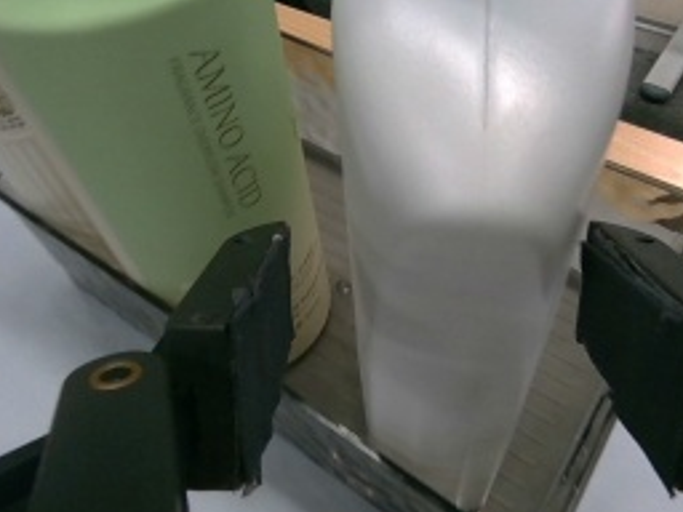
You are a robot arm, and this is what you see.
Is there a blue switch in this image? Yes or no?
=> No
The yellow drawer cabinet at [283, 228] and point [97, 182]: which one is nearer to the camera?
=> Not in view
Can the camera see the green bottle right now? Yes or no?
=> Yes
